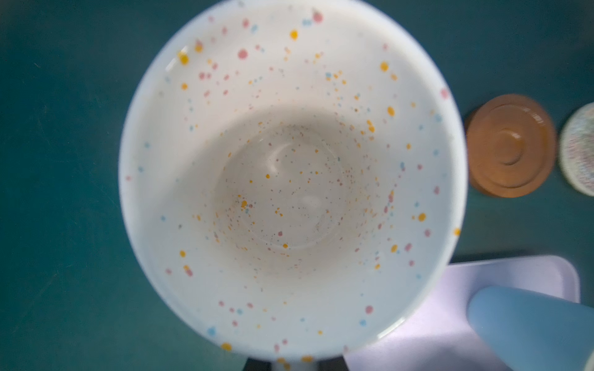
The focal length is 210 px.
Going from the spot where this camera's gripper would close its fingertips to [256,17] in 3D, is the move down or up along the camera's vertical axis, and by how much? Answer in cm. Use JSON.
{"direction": "up", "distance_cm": 9.2}

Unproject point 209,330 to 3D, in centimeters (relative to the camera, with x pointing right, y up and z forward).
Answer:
(-2.4, -3.4, 6.1)

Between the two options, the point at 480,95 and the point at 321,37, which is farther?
the point at 480,95

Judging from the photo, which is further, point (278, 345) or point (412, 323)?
point (412, 323)

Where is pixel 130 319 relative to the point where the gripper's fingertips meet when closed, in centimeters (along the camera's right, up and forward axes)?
(-17.9, -6.7, 13.4)

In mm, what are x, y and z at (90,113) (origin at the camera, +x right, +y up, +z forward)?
(-216, 91, 222)

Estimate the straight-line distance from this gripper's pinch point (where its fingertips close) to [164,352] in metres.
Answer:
0.223

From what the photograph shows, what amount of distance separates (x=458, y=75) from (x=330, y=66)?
276 millimetres

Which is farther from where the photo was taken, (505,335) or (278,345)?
(505,335)

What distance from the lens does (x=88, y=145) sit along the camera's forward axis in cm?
22.2

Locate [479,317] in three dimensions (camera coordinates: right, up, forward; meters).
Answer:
(0.201, -0.113, 0.223)

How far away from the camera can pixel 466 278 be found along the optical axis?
0.244 metres

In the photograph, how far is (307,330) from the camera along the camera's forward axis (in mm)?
70

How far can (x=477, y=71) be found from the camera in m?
0.241

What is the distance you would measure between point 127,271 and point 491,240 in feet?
1.375

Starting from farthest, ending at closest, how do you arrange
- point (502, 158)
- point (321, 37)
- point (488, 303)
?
1. point (502, 158)
2. point (488, 303)
3. point (321, 37)

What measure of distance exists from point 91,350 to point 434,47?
0.499 meters

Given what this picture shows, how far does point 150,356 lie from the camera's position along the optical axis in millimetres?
230

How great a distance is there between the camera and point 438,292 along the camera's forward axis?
0.243 m

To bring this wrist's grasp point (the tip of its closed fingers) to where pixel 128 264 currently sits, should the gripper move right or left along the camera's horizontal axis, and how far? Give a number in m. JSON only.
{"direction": "left", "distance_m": 0.179}

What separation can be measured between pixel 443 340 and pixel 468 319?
0.037m

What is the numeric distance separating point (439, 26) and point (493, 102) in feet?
0.333

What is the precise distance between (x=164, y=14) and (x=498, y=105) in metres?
0.380

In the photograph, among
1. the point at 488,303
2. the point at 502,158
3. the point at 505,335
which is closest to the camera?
the point at 505,335

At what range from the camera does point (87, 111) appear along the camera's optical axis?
221mm

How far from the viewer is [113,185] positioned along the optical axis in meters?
0.224

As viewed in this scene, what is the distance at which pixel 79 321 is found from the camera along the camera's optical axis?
226 mm
